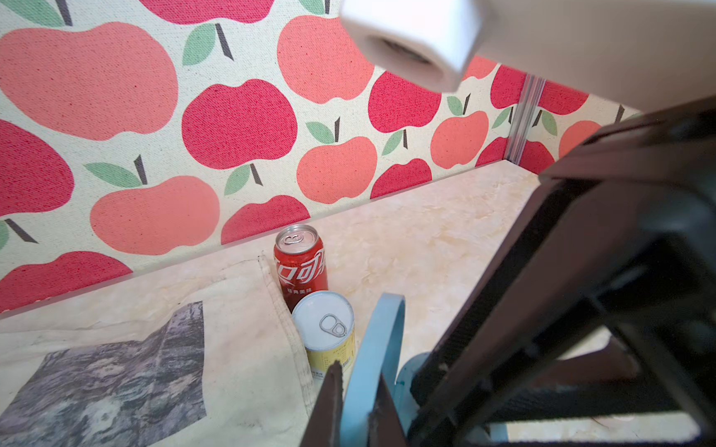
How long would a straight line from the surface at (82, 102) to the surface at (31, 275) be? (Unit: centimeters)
27.5 cm
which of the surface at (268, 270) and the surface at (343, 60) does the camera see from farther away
The surface at (343, 60)
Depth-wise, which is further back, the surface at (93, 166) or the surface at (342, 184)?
The surface at (342, 184)
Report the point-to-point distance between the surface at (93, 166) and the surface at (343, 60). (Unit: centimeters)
42.2 cm
